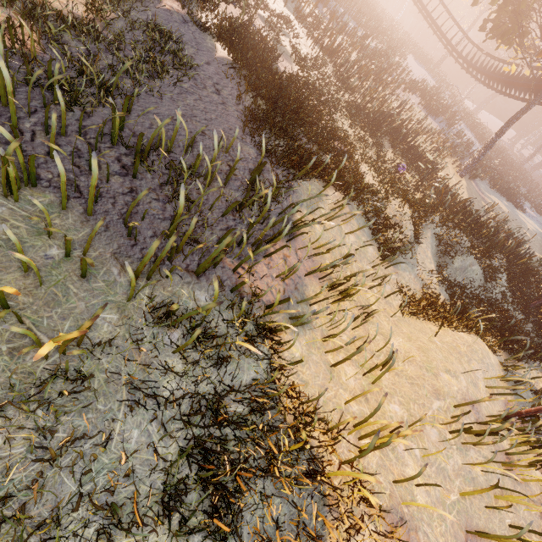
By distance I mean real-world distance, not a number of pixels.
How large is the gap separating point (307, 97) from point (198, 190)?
8810 millimetres

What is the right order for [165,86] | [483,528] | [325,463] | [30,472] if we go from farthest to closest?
[165,86] → [483,528] → [325,463] → [30,472]

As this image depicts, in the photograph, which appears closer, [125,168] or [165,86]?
[125,168]

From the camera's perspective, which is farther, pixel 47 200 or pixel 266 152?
pixel 266 152

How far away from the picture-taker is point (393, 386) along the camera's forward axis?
6.69 meters

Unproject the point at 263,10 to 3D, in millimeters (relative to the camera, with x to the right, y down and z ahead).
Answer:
(-383, -13844, 14406)

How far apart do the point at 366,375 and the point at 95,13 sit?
10.8 metres

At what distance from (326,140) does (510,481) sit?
11.9m

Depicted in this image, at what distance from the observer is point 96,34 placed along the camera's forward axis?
6.20 m

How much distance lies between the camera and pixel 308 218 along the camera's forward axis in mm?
8156

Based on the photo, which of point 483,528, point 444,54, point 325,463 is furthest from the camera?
point 444,54

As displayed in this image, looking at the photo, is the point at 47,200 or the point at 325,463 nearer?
the point at 47,200

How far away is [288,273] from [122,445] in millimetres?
4095

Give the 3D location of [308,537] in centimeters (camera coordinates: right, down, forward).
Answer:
(53, 376, 383)

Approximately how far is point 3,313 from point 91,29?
708cm

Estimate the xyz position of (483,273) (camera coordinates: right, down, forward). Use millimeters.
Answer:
(10954, 109, 13938)

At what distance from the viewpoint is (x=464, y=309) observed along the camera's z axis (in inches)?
476

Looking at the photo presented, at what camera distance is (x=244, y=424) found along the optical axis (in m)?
4.00

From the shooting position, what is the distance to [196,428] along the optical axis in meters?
3.69

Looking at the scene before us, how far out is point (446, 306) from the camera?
11000 mm

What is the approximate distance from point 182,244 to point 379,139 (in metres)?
15.6

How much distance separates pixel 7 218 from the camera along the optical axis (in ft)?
11.9

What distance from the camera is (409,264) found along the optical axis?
37.7 ft
